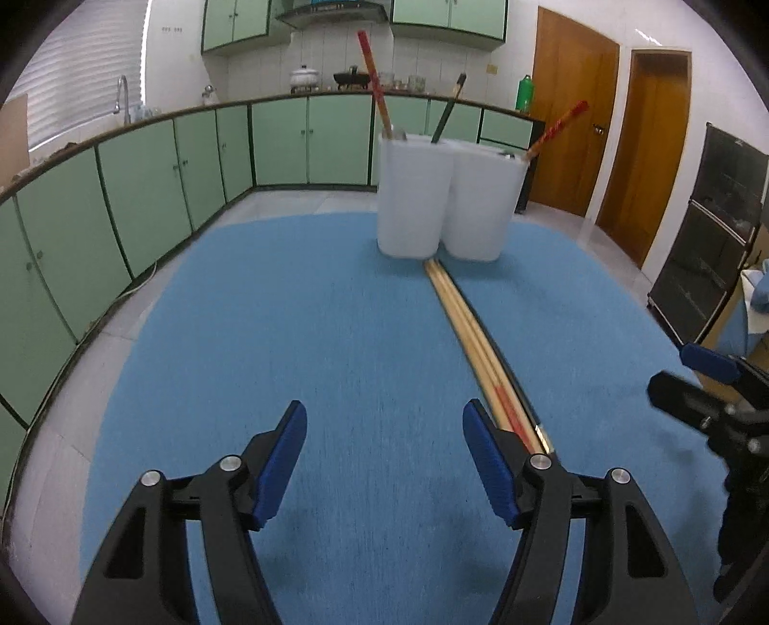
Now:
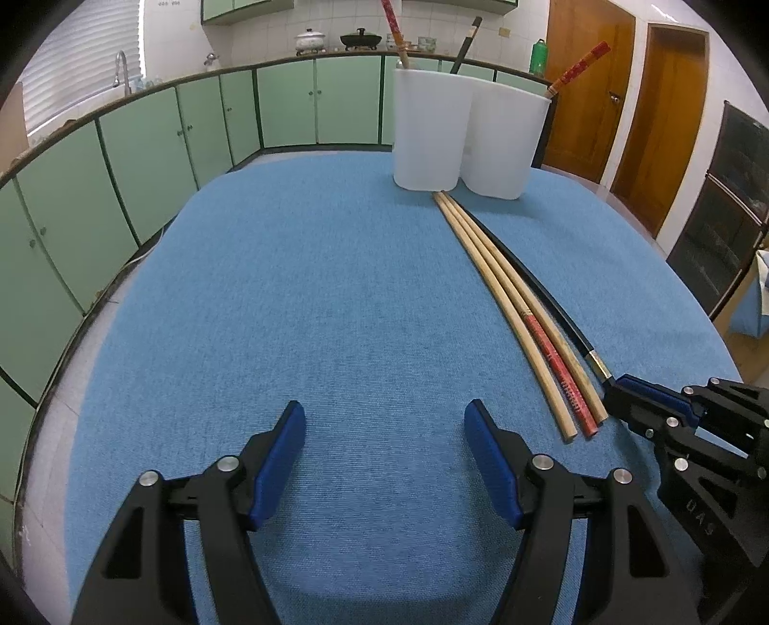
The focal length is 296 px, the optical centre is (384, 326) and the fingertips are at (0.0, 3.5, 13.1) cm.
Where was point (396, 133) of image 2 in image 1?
[380, 196]
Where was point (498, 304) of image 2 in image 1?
[475, 372]
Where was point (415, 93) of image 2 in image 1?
[397, 164]
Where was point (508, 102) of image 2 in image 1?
[487, 170]
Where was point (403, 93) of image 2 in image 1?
[386, 162]
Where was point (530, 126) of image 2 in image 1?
[508, 192]
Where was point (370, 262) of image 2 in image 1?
[351, 339]
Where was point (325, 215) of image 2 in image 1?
[312, 285]
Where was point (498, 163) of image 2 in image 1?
[477, 228]
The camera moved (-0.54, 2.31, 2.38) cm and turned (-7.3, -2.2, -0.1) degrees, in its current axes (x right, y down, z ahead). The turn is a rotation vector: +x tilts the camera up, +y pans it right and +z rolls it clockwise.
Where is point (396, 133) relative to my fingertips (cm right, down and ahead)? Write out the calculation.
Match in image 1: (380, 196)
Lens distortion: too large to triangulate
Estimated depth ≈ 22.7 cm
Right of the camera ≈ 1.1 cm
Down from the camera ≈ -17.5 cm
From the fingertips = (right, down, depth) - fingertips = (1.1, -17.5, 22.7) - (0.0, 3.5, 13.1) = (1.1, -21.0, 9.6) cm
Would closing now pinch that exact spot? no
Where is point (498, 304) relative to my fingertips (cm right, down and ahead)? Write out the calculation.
Match in image 1: (475, 372)
Lens distortion: too large to triangulate
Estimated depth ≈ 16.9 cm
Right of the camera ≈ 6.9 cm
Down from the camera ≈ -1.4 cm
From the fingertips = (right, down, depth) - fingertips = (6.9, -1.4, 16.9) - (0.0, 3.5, 13.1) = (6.9, -4.9, 3.8) cm
Would closing now pinch that exact spot? no
